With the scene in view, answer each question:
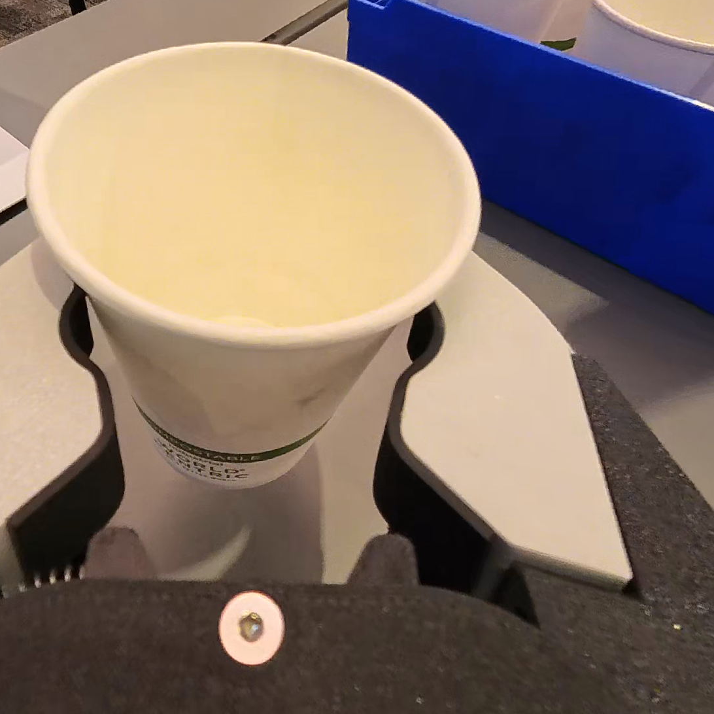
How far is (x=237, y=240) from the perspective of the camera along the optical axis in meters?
0.153

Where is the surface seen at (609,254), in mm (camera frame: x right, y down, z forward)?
(130, -61, 308)

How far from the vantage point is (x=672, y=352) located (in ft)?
0.956

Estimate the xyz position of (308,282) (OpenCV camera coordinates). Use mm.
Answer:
(-16, -24, 157)

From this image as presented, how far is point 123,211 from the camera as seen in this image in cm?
11.9

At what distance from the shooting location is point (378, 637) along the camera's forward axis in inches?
2.21

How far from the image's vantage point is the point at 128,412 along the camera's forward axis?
228 millimetres

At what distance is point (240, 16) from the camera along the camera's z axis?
1.342 ft

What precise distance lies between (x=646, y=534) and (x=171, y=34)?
46.3cm

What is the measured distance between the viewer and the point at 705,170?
243 mm

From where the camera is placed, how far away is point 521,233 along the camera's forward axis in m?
0.318

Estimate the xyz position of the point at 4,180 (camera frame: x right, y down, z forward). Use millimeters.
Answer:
(-217, -108, 274)

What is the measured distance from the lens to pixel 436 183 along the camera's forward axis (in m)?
0.115

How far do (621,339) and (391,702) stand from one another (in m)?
0.270
